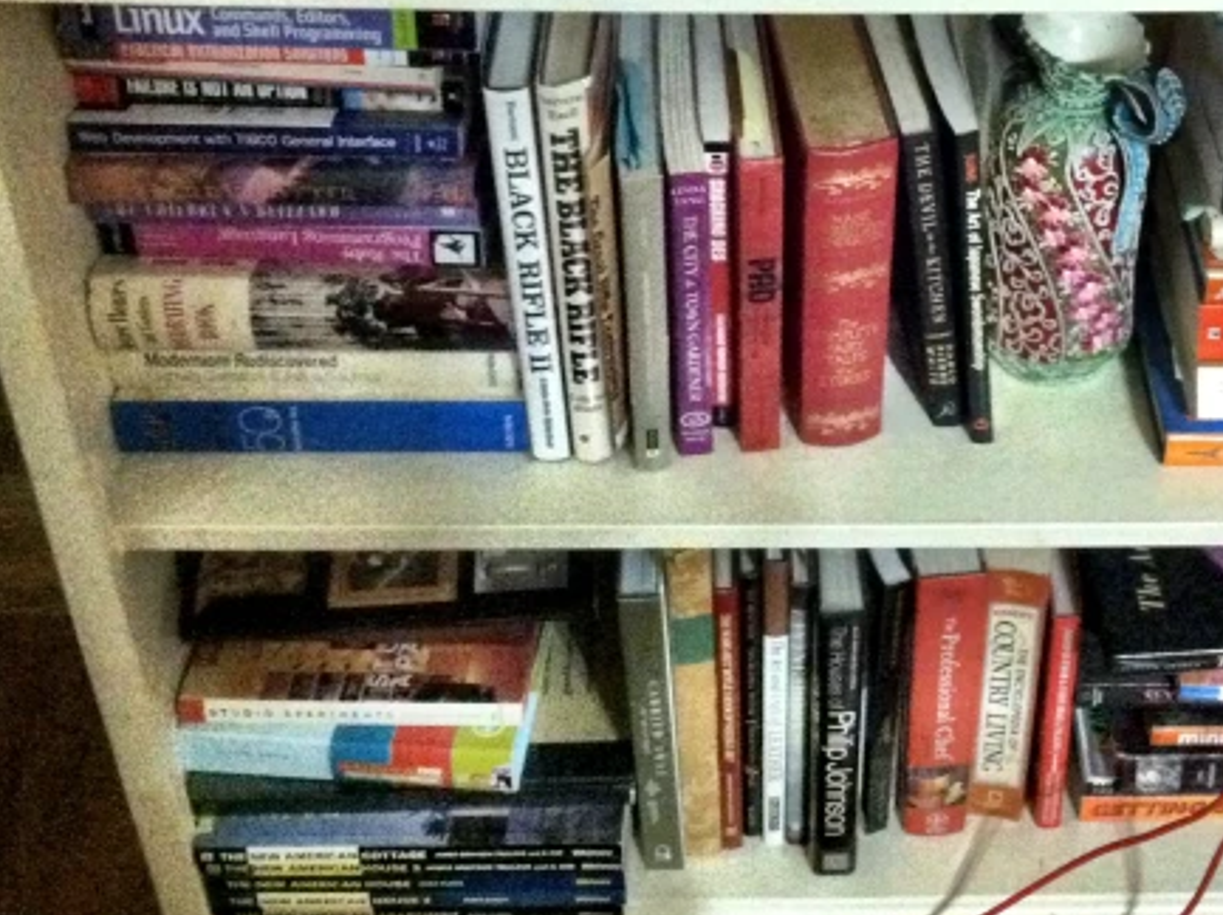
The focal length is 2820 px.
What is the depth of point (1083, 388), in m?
1.840
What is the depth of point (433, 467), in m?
1.754
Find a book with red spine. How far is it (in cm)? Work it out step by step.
Location: (758, 241)
Edges: (747, 15), (764, 450)
Apparent size = sqrt((764 - 747)^2 + (450 - 15)^2) = 435 px
True size: about 26.1 cm
Depth = focal length * true size / apparent size = 2820 * 26.1 / 435 = 169.2 cm
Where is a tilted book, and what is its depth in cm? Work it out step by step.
Location: (523, 227)
Edges: (506, 12), (552, 458)
Apparent size = sqrt((552 - 506)^2 + (458 - 12)^2) = 448 px
True size: about 26.1 cm
Depth = focal length * true size / apparent size = 2820 * 26.1 / 448 = 164.3 cm
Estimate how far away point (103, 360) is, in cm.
171.3
